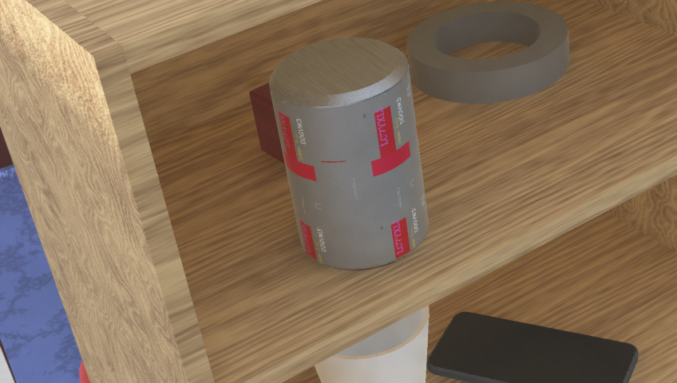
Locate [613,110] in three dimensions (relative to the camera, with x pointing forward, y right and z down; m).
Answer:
(0.731, 0.177, -0.052)

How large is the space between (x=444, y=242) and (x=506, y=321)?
235mm

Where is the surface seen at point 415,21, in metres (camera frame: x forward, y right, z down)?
(0.868, 0.059, -0.131)

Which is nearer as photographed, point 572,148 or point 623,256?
point 572,148

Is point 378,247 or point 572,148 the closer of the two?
point 378,247

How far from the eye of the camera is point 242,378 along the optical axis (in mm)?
564

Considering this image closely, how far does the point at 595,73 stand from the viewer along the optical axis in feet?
2.549

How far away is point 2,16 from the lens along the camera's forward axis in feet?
1.887

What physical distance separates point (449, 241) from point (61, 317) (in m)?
0.769

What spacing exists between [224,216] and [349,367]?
127 mm

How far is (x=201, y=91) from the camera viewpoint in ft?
2.599

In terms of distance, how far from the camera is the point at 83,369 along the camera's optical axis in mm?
1117

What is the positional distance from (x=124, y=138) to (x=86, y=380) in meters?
0.690

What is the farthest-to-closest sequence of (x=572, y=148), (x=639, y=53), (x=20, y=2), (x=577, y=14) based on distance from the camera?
(x=577, y=14)
(x=639, y=53)
(x=572, y=148)
(x=20, y=2)

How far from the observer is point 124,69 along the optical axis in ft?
1.509

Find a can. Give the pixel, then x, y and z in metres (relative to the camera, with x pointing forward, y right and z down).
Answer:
(351, 152), at (0.580, 0.007, -0.020)

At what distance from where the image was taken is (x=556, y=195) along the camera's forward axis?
65.9 cm

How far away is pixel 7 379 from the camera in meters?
2.373
